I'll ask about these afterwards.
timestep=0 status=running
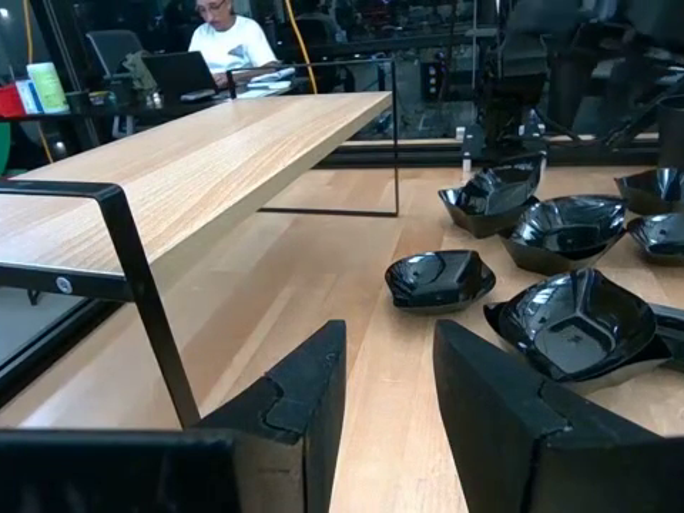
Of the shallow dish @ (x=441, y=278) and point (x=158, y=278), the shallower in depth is point (x=158, y=278).
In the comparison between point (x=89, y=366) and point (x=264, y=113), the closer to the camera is point (x=89, y=366).
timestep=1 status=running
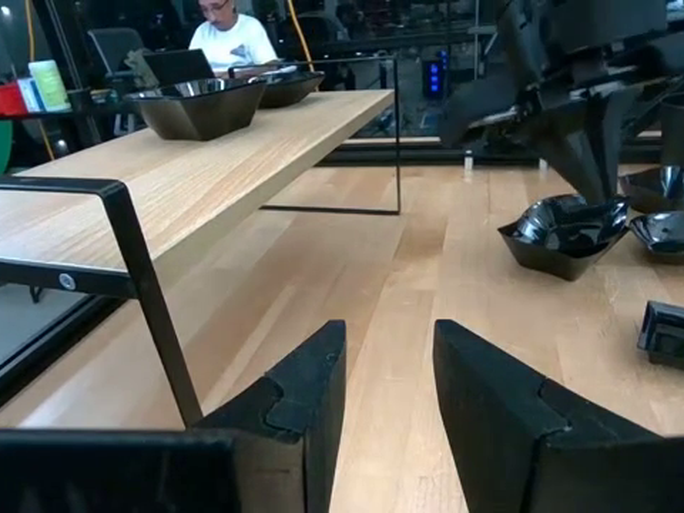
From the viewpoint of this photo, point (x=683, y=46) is 31 centimeters away.
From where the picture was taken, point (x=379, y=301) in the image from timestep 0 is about 40 centimeters away.
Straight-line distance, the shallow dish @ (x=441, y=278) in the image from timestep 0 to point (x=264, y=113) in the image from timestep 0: 24 centimeters.
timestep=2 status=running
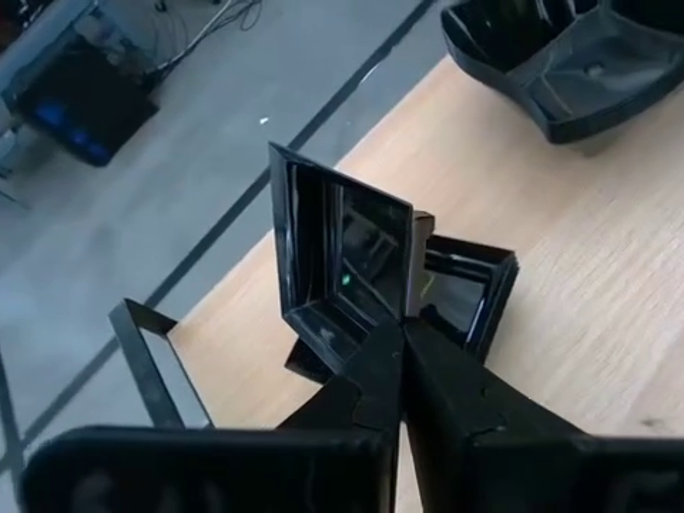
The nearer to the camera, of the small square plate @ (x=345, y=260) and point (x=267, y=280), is the small square plate @ (x=345, y=260).
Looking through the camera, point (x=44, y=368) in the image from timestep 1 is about 37 centimeters away.
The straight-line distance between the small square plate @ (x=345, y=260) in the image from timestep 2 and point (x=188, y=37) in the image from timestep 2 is 281 centimeters.
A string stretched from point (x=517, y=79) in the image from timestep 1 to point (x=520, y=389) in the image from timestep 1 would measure 31 centimeters.
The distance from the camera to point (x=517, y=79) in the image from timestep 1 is 33 centimeters.
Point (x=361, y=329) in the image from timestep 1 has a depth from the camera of 36 centimeters.
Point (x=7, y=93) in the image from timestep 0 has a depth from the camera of 234 centimeters.
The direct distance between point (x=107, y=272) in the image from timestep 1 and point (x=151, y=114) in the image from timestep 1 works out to 22 centimeters.
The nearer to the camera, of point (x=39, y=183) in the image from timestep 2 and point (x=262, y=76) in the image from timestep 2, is point (x=262, y=76) in the image from timestep 2.
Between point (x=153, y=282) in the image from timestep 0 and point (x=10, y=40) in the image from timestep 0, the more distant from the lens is point (x=10, y=40) in the image from timestep 0.
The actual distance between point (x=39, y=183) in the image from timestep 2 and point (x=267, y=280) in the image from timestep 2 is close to 282 centimeters.
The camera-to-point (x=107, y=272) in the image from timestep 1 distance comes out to 17 centimeters.
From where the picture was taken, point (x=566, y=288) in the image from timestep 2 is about 15 centimeters away.
